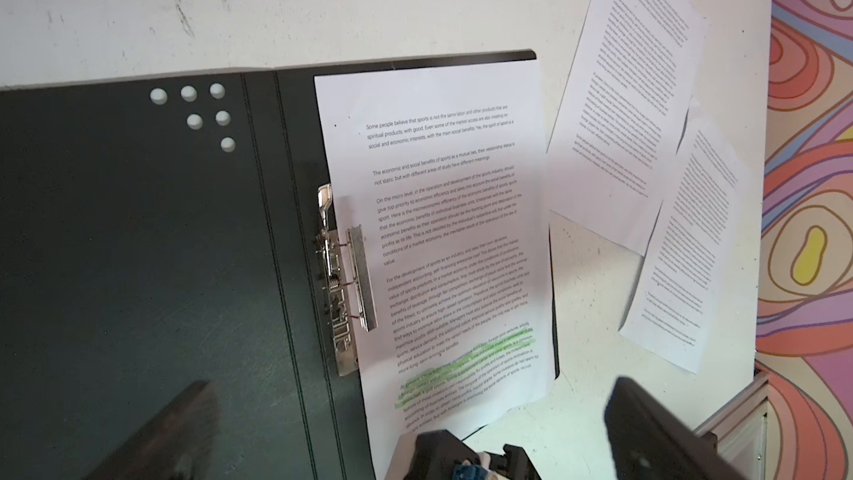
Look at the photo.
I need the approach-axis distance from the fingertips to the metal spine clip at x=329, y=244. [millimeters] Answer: 166 millimeters
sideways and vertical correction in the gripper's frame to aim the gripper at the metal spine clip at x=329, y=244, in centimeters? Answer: 4.9 centimeters to the left; 7.1 centimeters down
